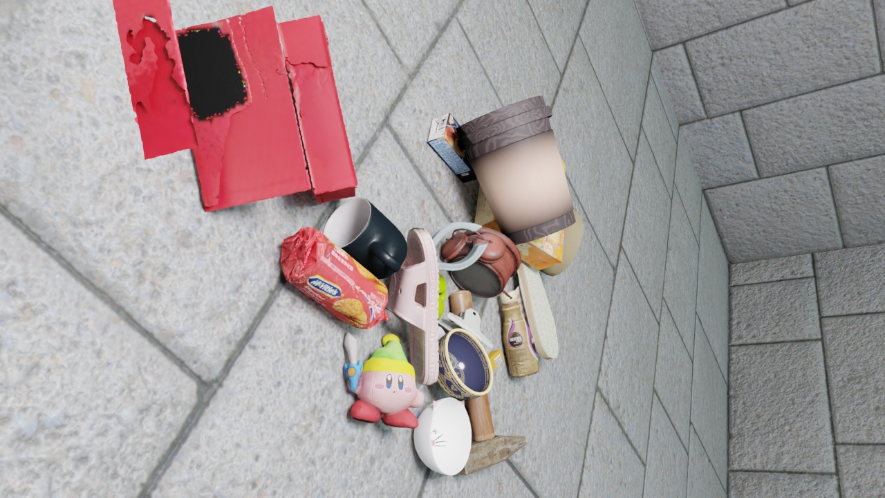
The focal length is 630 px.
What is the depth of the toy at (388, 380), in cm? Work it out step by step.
Edge pixels: (388, 333), (387, 425)
Physical span parallel to the image plane ≈ 13.0 cm
Span in pixels = √((388 - 387)² + (425 - 333)²) = 92 px
Distance = focal length × physical span / span in pixels = 630 × 13.0 / 92 = 89.0 cm
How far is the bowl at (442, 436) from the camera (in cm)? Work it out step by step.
Edge pixels: (446, 397), (446, 475)
Physical span parallel to the image plane ≈ 12.1 cm
Span in pixels = 475 - 397 = 78 px
Distance = focal length × physical span / span in pixels = 630 × 12.1 / 78 = 97.7 cm
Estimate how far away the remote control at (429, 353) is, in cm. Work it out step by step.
Edge pixels: (437, 321), (436, 381)
Physical span parallel to the image plane ≈ 9.7 cm
Span in pixels = √((437 - 436)² + (381 - 321)²) = 60 px
Distance = focal length × physical span / span in pixels = 630 × 9.7 / 60 = 101.8 cm
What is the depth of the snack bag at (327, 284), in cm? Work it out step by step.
Edge pixels: (284, 239), (384, 320)
Physical span parallel to the image plane ≈ 16.9 cm
Span in pixels = √((384 - 284)² + (320 - 239)²) = 129 px
Distance = focal length × physical span / span in pixels = 630 × 16.9 / 129 = 82.5 cm
